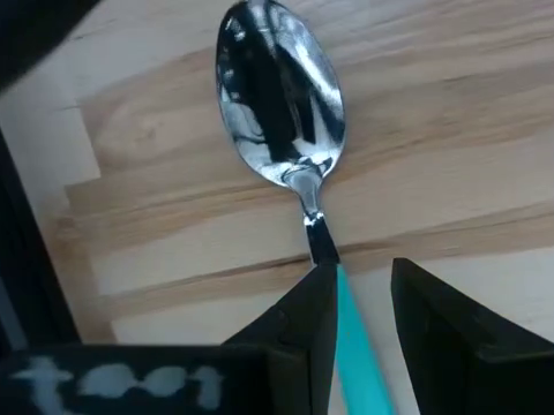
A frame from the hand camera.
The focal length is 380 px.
how far forward along the gripper's axis is the spoon seen at (x=287, y=127) relative to the finger tips
In mm, please.
Answer: 35
How should I move — left/right, up/down — so the gripper aims at the spoon seen at (x=287, y=127) (mm)?
Answer: left by 26, up by 39
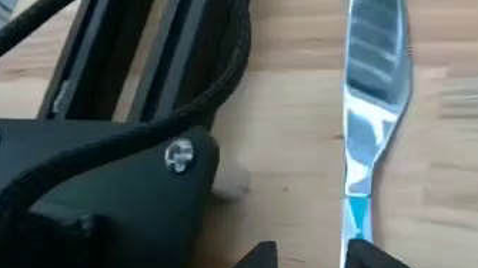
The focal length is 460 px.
how far forward along the gripper's axis is the teal-handled knife seen at (x=371, y=50) relative to the finger tips
In mm, please.
Answer: 48
How should I move — left/right, up/down — so the gripper aims at the teal-handled knife seen at (x=371, y=50) (mm)?
Answer: right by 19, up by 45
